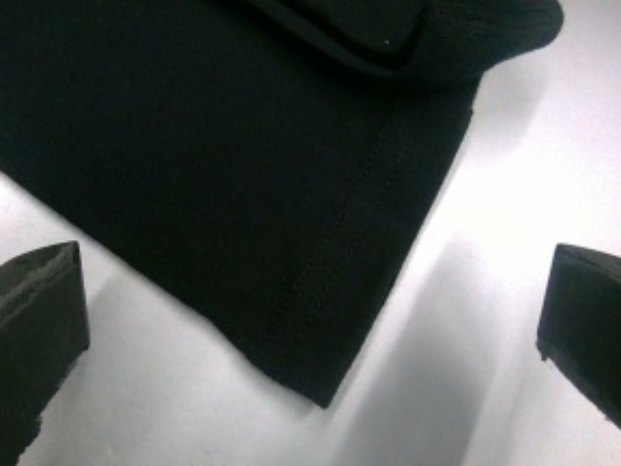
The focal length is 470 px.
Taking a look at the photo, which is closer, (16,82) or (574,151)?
(16,82)

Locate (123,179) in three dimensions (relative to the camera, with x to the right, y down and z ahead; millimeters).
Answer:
(-45, -13, 108)

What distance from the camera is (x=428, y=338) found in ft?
0.371

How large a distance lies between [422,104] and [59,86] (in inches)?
3.96

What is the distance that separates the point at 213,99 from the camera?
0.124 meters

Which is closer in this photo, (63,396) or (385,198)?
(63,396)

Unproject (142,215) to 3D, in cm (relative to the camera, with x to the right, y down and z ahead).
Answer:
(-3.9, -0.4, 10.5)

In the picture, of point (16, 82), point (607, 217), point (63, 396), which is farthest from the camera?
point (607, 217)

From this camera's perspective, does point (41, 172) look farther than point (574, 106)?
No

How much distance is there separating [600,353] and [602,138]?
0.106 meters

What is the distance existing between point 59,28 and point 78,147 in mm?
40

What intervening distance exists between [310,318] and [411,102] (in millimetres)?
74

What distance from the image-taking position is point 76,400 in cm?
8.8

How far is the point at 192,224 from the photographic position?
10.7 centimetres

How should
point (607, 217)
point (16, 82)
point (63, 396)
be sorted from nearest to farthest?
1. point (63, 396)
2. point (16, 82)
3. point (607, 217)

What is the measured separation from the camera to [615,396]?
78mm

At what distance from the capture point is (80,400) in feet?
0.289

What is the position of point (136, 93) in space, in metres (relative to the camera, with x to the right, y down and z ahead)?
(-0.046, -0.037, 0.119)

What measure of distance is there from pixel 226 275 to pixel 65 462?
1.87 inches

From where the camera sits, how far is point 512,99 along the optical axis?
0.517 ft

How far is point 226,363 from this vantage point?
0.098 metres

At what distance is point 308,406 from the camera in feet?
0.324
